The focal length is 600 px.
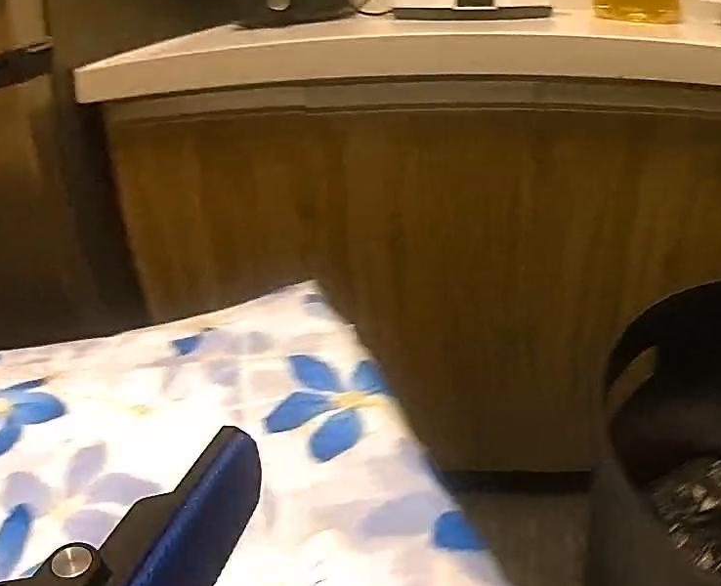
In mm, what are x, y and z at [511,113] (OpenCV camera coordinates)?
(174, -214, 682)

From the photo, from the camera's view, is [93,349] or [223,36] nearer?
[93,349]

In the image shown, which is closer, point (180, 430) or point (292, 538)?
point (292, 538)

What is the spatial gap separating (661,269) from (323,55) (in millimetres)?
518

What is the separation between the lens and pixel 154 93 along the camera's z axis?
2.473 ft

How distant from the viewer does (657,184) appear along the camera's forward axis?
679 mm

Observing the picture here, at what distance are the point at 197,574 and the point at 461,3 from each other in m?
0.896

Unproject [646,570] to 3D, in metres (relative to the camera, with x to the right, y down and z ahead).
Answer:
(0.088, 0.093, 0.166)

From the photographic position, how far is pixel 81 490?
29.9 cm

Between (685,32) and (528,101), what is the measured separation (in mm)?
269

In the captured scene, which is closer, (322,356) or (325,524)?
(325,524)

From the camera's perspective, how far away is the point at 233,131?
0.774 meters

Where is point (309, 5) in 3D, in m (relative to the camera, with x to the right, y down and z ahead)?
(-0.108, -0.485, 0.955)

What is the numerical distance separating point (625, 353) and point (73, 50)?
0.826 meters

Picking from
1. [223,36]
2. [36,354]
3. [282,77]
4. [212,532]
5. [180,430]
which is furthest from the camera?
[223,36]

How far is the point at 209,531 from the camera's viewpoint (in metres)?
0.095

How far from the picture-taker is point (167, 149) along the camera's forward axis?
0.811m

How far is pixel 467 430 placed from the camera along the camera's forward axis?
0.951 m

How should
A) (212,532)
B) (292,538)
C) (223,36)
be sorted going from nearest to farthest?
(212,532) < (292,538) < (223,36)

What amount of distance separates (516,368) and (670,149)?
0.387 metres

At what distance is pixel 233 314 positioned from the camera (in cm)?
49.5

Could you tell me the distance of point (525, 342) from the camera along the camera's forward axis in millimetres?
837

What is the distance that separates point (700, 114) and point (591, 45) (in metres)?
0.166
